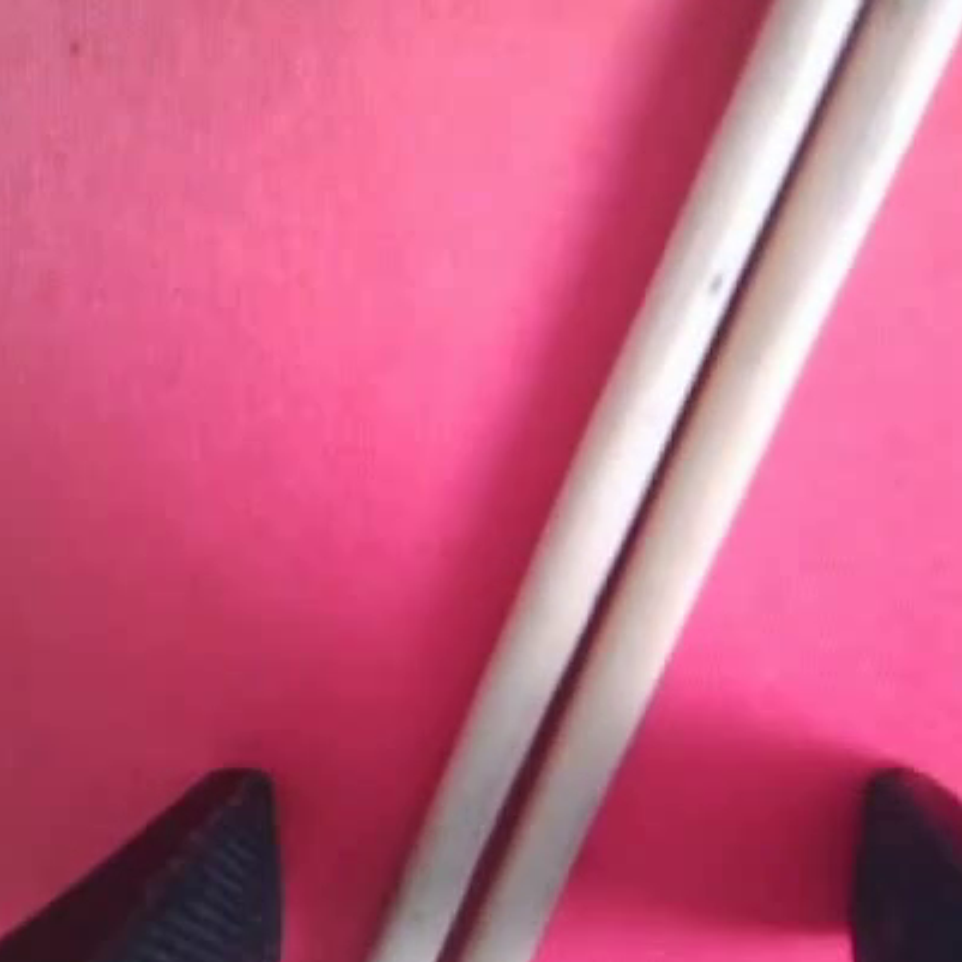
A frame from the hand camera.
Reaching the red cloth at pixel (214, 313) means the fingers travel 1.2 in left, 2.2 in up and 0.1 in forward.
